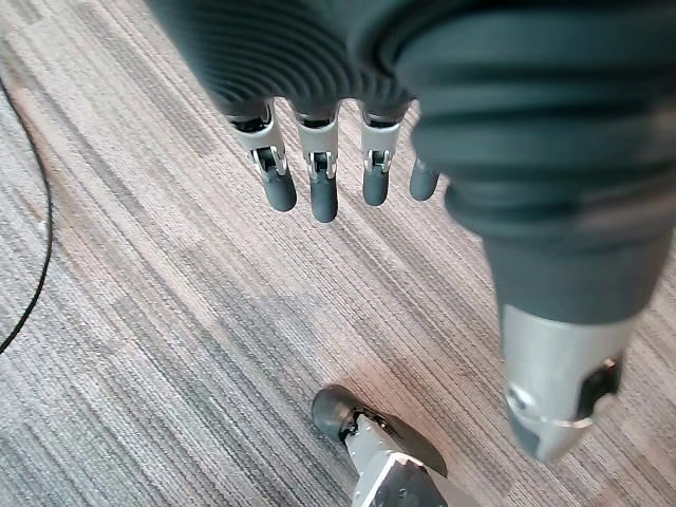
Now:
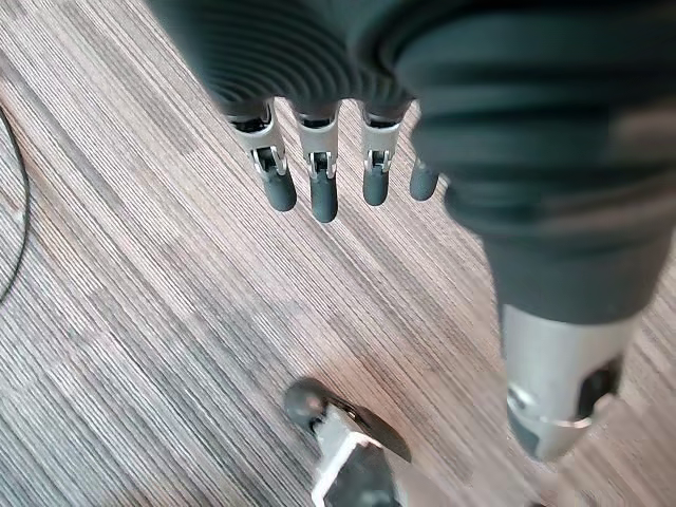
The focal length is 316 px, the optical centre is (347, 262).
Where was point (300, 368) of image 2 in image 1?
[326, 375]
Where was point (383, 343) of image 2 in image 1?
[412, 348]
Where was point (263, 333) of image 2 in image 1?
[287, 338]
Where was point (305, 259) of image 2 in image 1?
[329, 261]
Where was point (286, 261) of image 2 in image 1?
[308, 263]
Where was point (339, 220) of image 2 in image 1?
[360, 218]
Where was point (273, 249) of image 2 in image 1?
[295, 252]
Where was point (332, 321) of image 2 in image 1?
[357, 325]
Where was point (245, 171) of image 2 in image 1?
hidden
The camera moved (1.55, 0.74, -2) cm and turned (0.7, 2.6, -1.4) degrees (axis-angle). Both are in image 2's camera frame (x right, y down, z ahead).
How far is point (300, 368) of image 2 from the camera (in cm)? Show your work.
Match in image 1: (326, 375)
Lens distortion: small
Corrected for the turn = (326, 375) rotated by (-0.7, -2.6, 1.4) degrees = (309, 379)
Parallax in y = 379 - 368 = 11 px
Pixels from centre = 379 - 262 = 117 px
Depth = (focal length × move down - pixels from centre × move ahead) / parallax = (316 × 0.74 - 117 × (-2)) / 11 = (233.84 - (-234)) / 11 = 467.84 / 11 = 42.5 cm
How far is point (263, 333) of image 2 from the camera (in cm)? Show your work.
Match in image 1: (287, 338)
Lens distortion: small
Corrected for the turn = (287, 338) rotated by (-0.7, -2.6, 1.4) degrees = (270, 341)
Parallax in y = 341 - 333 = 8 px, too small to triangulate
Estimated depth ≈ 43.4 cm
